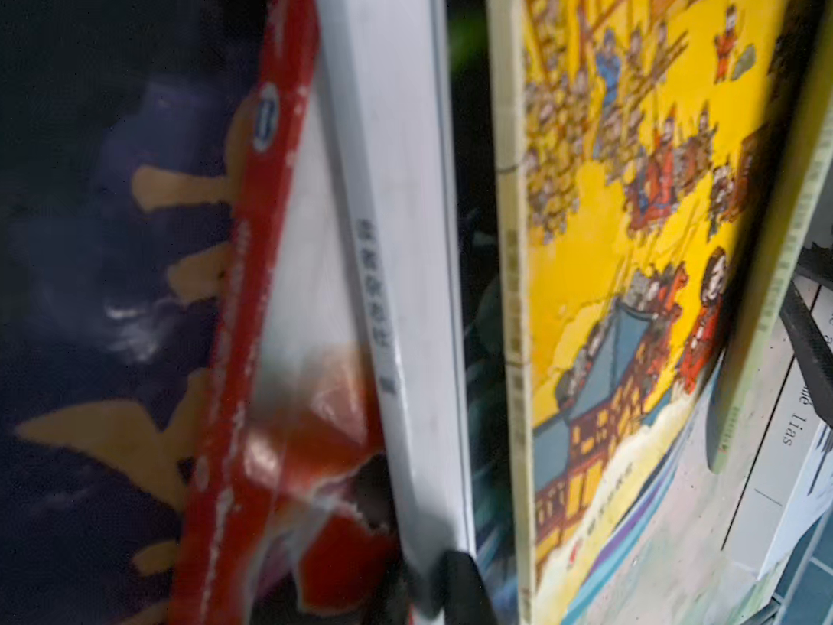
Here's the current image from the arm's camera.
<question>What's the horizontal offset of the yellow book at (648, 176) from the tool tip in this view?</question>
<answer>Right: 4.0 cm</answer>
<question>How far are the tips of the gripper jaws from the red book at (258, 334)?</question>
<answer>5.6 cm</answer>
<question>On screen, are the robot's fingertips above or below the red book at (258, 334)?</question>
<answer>Below</answer>
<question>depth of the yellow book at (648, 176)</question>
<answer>9.0 cm</answer>
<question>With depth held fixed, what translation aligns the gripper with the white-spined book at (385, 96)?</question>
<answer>Left: 0.4 cm; up: 7.9 cm</answer>
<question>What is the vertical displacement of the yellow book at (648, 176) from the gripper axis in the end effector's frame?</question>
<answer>Up: 6.2 cm</answer>
